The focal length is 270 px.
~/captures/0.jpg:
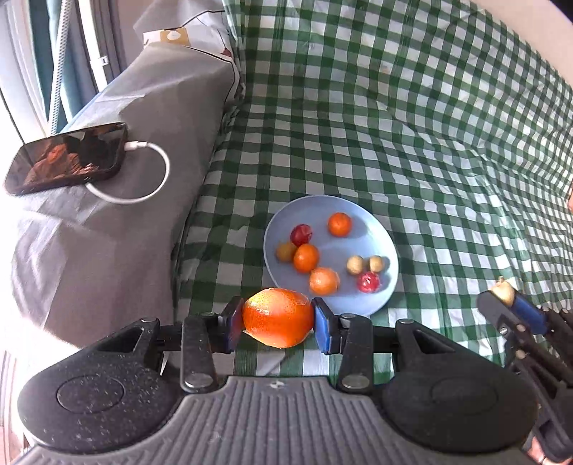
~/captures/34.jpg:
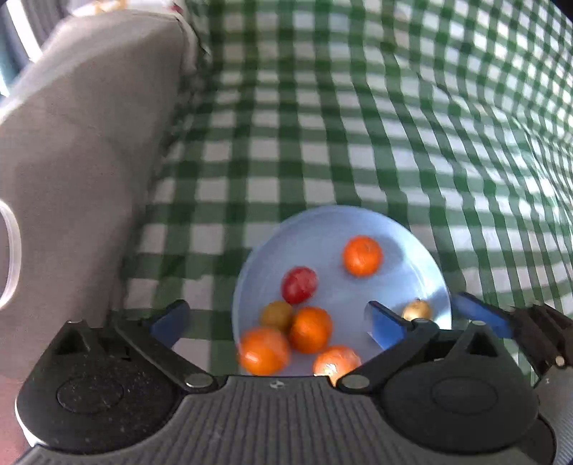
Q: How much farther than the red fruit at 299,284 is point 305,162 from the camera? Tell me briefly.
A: Point 305,162 is 8.9 centimeters farther back.
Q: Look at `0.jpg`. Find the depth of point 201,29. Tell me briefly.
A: Around 43.4 centimeters.
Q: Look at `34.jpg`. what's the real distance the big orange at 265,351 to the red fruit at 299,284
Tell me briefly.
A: Somewhere around 6.5 centimeters.
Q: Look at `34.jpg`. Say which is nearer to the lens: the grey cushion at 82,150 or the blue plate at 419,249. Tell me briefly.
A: The grey cushion.
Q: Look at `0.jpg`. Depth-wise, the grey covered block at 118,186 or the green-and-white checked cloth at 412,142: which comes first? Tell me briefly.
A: The grey covered block is closer to the camera.
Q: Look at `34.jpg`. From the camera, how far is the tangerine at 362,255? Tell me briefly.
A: Its depth is about 22.6 centimeters.
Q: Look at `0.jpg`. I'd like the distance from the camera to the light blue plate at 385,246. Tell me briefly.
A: Roughly 38.3 centimeters from the viewpoint.
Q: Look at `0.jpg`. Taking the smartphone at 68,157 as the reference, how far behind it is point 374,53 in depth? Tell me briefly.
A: 28.8 centimeters, approximately.
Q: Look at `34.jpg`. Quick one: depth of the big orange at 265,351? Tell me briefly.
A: Maybe 16.6 centimeters.
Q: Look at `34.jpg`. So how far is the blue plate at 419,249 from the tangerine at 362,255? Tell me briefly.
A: Close to 6.6 centimeters.
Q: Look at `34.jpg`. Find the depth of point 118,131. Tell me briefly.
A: The camera is 19.1 centimeters from point 118,131.
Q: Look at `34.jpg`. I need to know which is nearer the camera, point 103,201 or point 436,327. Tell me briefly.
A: Point 436,327 is in front.
